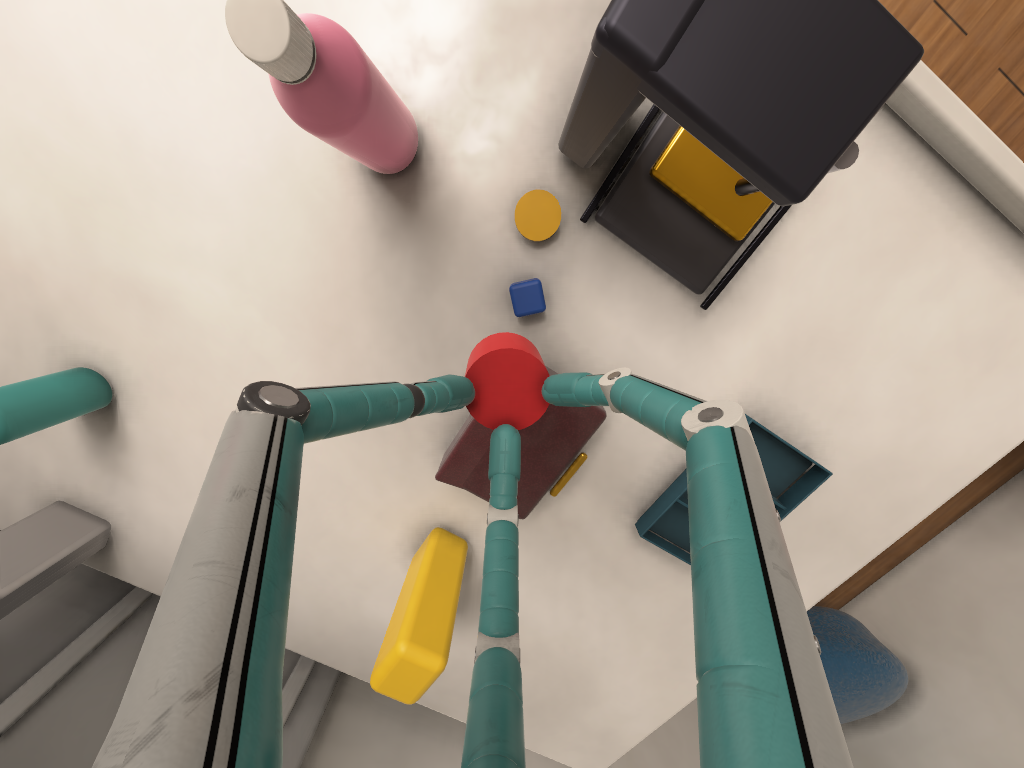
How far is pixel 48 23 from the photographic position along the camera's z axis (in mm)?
340

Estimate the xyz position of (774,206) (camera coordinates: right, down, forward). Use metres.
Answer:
(0.275, -0.186, 0.379)

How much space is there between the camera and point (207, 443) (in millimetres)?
488

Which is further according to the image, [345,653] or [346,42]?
[345,653]

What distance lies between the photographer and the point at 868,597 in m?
1.52

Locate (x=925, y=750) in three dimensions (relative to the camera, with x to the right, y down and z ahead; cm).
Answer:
(137.1, 121.5, 120.1)

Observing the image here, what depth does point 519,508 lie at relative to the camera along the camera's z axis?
0.45 m

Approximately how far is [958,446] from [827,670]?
1.31m

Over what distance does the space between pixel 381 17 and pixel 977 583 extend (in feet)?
7.47

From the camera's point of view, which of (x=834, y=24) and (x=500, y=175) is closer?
(x=834, y=24)

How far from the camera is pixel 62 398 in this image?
0.41 m

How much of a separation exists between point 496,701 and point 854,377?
54.9 cm

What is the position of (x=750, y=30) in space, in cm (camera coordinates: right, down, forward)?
(11.1, -16.5, 16.9)

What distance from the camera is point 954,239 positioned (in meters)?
0.39

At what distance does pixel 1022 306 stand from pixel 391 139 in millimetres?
694

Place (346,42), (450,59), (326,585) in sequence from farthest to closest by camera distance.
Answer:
(326,585) → (450,59) → (346,42)

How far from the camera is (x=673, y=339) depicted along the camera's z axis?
16.86 inches

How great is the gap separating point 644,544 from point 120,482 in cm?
75.4

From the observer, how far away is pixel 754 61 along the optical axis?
0.568 feet

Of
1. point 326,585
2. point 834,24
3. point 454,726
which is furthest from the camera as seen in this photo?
point 454,726

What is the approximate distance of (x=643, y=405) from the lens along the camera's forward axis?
0.11 metres

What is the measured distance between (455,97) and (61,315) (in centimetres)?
52.9

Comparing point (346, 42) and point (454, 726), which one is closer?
point (346, 42)
